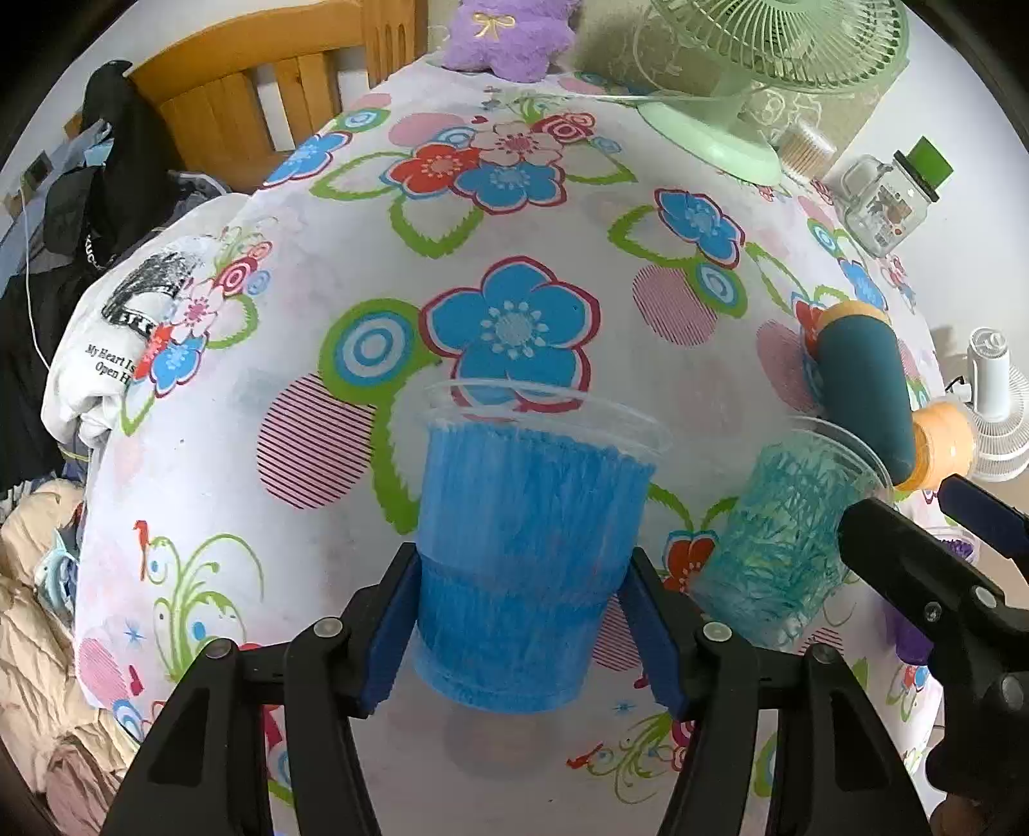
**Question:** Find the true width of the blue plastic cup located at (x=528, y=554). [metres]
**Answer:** 0.055 m

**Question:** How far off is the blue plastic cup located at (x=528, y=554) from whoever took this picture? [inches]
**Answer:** 3.4 in

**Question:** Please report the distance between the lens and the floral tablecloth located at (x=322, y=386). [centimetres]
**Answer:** 16.2 cm

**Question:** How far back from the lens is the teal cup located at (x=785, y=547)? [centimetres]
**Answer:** 11.4 cm

